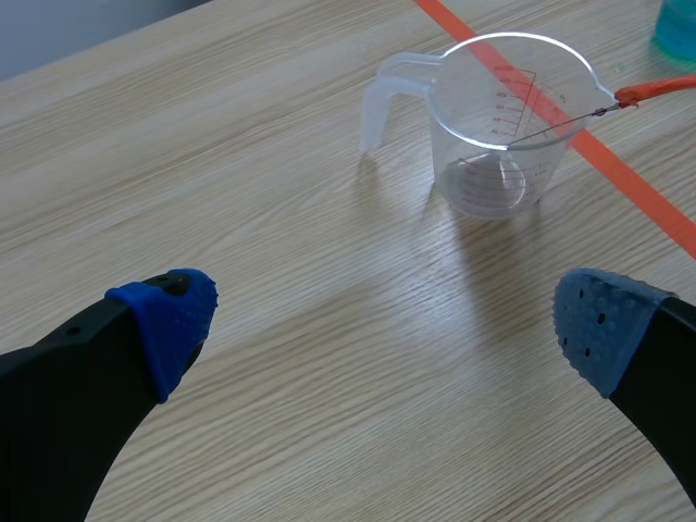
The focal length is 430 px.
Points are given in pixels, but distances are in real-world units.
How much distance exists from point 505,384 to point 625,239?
12.9 centimetres

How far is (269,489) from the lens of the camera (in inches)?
9.02

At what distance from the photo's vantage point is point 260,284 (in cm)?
29.0

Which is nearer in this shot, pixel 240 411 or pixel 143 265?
pixel 240 411

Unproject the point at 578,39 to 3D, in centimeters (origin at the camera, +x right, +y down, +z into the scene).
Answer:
(19.8, -20.2, 37.1)

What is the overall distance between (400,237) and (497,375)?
109 mm

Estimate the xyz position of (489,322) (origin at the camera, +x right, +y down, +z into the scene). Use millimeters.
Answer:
(84, 32, 259)

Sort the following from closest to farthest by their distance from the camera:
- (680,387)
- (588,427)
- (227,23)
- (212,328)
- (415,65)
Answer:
1. (680,387)
2. (588,427)
3. (415,65)
4. (212,328)
5. (227,23)

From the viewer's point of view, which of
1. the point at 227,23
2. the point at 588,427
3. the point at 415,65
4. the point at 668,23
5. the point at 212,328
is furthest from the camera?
the point at 227,23

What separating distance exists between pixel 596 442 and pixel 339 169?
9.57 inches

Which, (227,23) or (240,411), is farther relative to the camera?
(227,23)

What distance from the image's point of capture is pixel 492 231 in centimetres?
29.0

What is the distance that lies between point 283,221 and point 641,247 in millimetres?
240

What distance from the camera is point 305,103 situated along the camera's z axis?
0.37 m

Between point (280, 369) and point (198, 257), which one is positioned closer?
point (280, 369)

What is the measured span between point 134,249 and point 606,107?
31.7 cm

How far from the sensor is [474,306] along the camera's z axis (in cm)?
26.6

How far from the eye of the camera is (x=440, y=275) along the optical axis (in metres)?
0.28

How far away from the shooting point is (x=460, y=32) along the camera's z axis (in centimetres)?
39.3

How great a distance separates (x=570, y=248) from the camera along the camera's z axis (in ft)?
0.91

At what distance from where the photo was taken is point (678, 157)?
30.1 cm

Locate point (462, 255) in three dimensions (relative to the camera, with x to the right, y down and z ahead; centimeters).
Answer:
(7.3, -1.0, 28.3)

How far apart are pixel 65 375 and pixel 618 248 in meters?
0.30
